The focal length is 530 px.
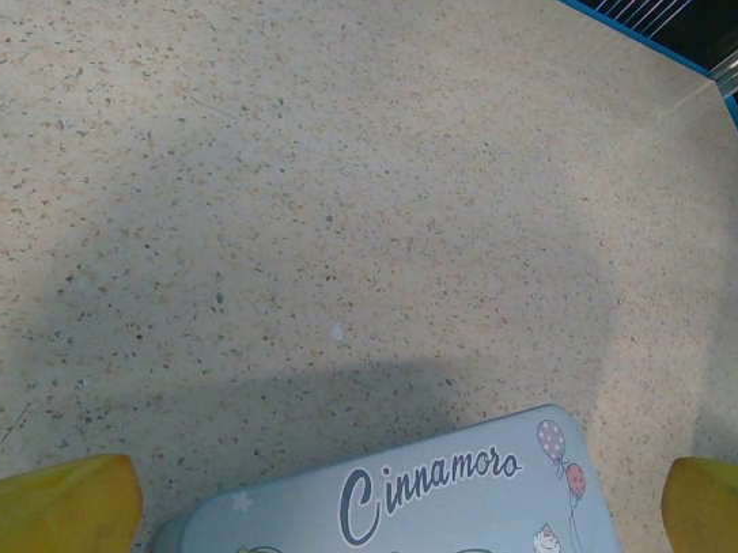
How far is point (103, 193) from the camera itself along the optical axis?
25.8cm

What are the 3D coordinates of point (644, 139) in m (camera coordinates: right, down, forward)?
(0.299, -0.149, 0.561)

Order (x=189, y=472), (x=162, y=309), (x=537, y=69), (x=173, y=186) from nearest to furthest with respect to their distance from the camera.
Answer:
1. (x=189, y=472)
2. (x=162, y=309)
3. (x=173, y=186)
4. (x=537, y=69)

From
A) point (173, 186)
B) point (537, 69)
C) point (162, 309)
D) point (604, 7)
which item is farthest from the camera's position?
point (604, 7)

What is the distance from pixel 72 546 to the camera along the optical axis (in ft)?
0.253

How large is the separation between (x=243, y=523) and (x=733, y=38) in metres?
0.915

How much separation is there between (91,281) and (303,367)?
104 millimetres

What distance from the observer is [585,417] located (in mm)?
344

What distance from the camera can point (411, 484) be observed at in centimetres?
18.3

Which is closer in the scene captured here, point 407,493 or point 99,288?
point 407,493

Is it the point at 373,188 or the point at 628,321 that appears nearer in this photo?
the point at 373,188

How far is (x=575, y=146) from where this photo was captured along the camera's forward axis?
1.588 ft

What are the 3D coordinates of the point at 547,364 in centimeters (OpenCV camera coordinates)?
(12.0, 5.9, 34.9)

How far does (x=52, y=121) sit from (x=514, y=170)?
0.315 meters

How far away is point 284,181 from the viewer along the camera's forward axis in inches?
12.28

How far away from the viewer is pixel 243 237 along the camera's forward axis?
0.930 feet

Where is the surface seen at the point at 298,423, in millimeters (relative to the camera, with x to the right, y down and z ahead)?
(-34, 70, 253)

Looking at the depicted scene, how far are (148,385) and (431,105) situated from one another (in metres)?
0.289

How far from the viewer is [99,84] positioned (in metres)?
0.282

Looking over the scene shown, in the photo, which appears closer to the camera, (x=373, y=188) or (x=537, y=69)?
(x=373, y=188)

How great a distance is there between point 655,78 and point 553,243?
0.396 metres

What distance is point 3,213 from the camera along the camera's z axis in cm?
23.3

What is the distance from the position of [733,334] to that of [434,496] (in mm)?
435
